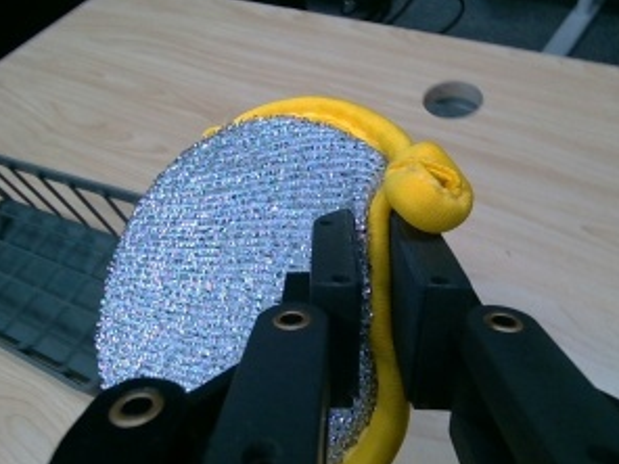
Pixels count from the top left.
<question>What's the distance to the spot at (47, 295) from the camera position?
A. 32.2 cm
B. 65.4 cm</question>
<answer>A. 32.2 cm</answer>
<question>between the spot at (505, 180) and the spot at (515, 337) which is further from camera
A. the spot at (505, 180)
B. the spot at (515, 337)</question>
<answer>A. the spot at (505, 180)</answer>
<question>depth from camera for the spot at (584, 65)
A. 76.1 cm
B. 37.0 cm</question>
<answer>B. 37.0 cm</answer>
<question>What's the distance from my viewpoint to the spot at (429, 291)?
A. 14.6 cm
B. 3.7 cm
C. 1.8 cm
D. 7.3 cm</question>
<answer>D. 7.3 cm</answer>
